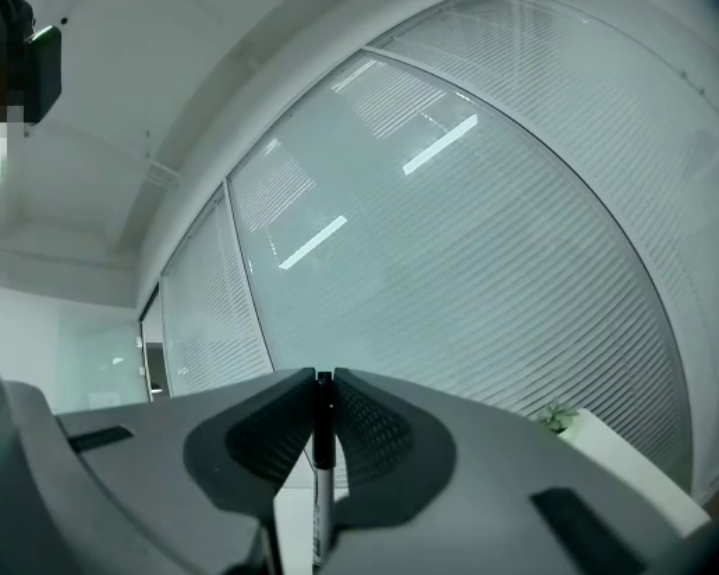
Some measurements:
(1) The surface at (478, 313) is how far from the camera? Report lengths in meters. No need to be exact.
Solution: About 0.48 meters from the camera.
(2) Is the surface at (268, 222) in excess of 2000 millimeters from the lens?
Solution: no
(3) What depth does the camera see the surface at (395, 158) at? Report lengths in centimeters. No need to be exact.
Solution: Somewhere near 60 centimeters.
